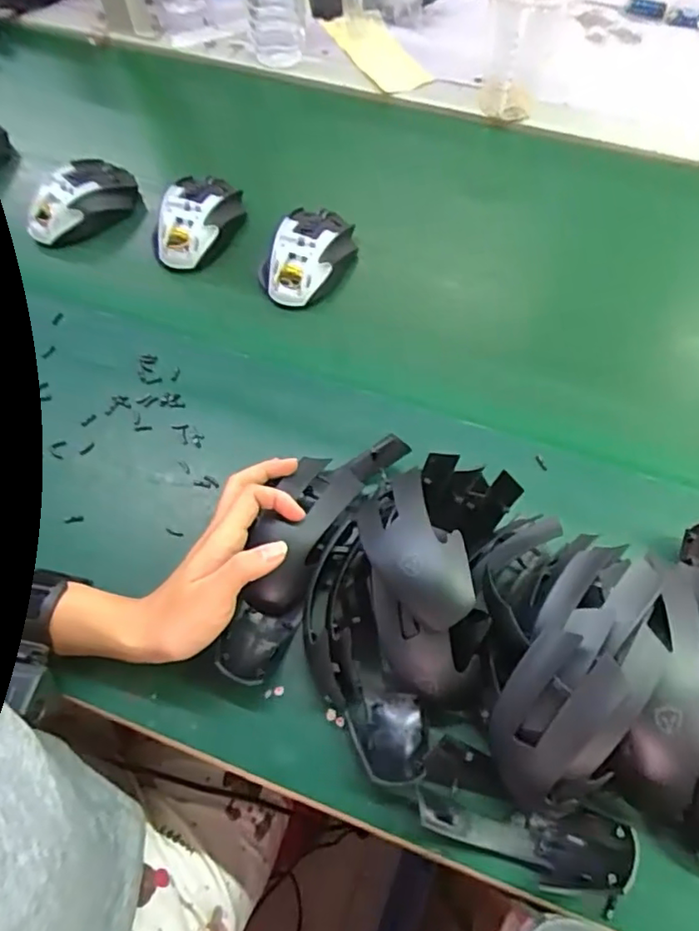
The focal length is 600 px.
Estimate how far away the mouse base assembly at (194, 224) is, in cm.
60.0
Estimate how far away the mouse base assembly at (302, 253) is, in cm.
57.6
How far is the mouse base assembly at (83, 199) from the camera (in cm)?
60.9
